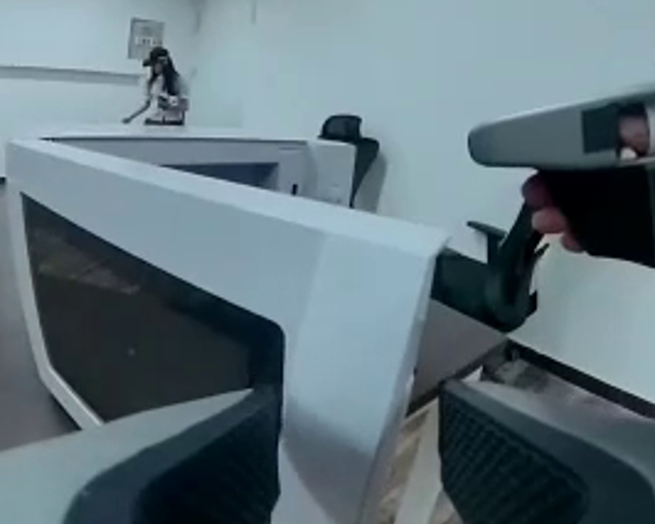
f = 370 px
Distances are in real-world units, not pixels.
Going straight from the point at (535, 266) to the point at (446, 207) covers 0.75 metres.
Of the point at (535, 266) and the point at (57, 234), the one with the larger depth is the point at (535, 266).
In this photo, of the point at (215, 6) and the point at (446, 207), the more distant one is the point at (215, 6).
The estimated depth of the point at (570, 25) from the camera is 1.30 metres.
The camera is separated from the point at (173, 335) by 0.16 metres.
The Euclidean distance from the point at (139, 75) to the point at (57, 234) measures 5.22 metres.
